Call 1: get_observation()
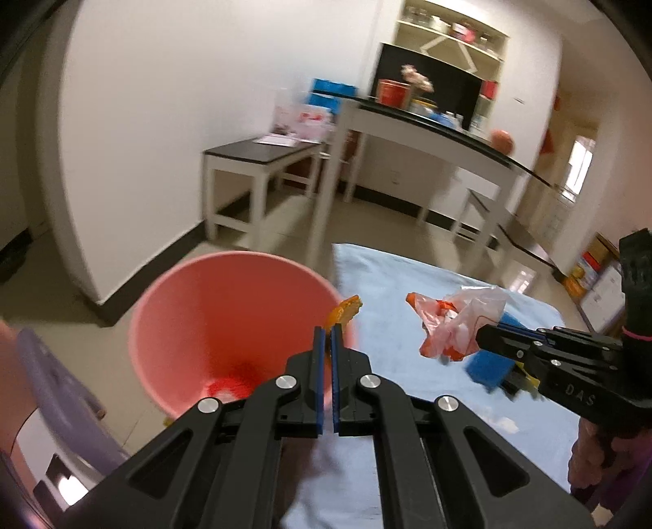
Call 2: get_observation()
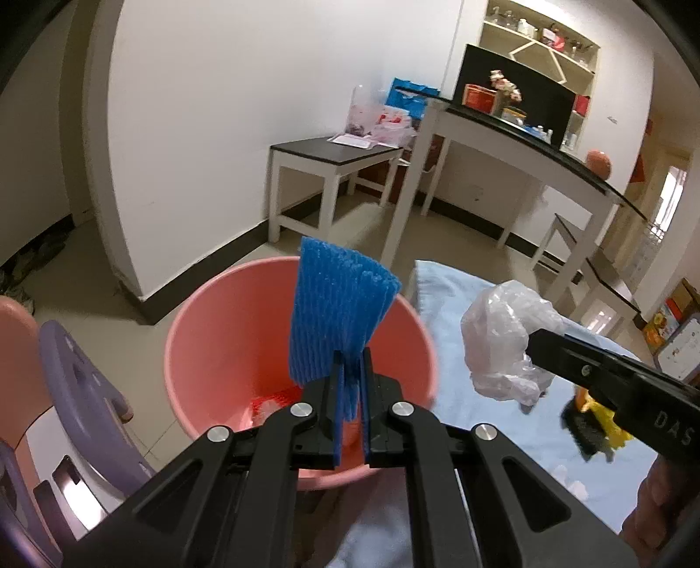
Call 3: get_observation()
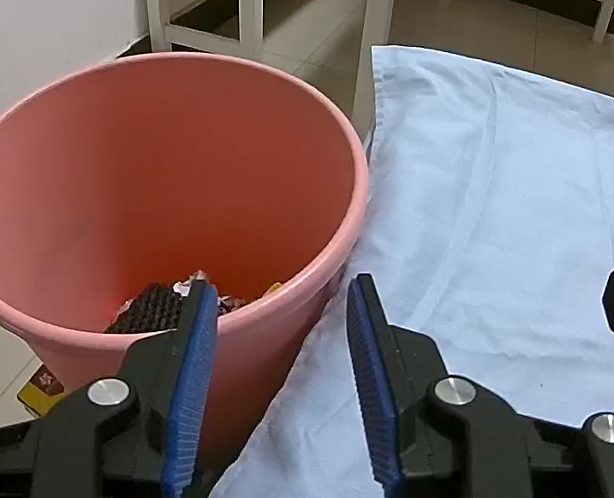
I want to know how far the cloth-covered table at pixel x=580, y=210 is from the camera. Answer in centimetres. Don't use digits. thirty centimetres
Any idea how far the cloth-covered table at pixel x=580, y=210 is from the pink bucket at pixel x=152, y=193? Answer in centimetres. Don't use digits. thirty centimetres
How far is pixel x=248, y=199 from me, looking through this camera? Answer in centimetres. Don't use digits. thirty-six centimetres
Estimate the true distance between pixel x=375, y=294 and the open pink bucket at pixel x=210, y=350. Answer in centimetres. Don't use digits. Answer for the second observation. twenty-one centimetres
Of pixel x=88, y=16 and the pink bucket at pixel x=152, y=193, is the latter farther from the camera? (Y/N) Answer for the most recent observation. N
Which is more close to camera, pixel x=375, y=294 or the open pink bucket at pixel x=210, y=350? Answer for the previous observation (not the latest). pixel x=375, y=294
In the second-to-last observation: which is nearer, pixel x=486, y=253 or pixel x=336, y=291 pixel x=336, y=291
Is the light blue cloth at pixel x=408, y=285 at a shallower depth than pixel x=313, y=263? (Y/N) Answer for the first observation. Y
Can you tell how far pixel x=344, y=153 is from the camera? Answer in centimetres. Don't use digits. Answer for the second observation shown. ninety-nine centimetres
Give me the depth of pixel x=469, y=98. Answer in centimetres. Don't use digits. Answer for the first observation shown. one hundred fourteen centimetres
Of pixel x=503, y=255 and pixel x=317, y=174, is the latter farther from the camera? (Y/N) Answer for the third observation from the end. Y
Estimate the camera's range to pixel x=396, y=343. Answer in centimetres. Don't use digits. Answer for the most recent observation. ten centimetres
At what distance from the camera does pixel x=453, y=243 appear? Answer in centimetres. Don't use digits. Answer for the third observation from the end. one hundred seventy-seven centimetres
